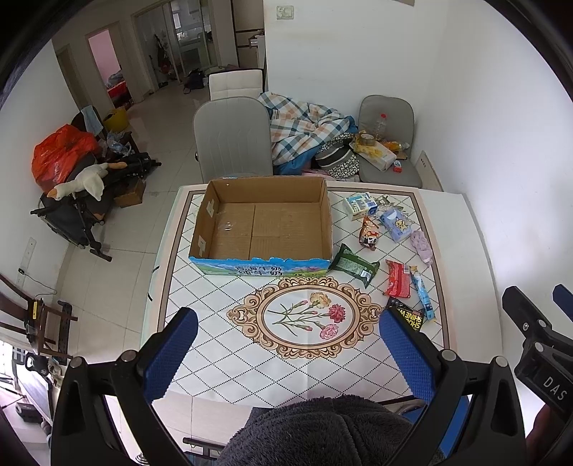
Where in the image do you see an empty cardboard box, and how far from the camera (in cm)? column 261, row 223, 64.1 centimetres
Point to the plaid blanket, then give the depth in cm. column 304, row 125, 110.3 centimetres
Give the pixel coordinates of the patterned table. column 214, row 340
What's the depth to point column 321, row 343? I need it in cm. Point column 321, row 343 sits 49.7 centimetres from the camera.
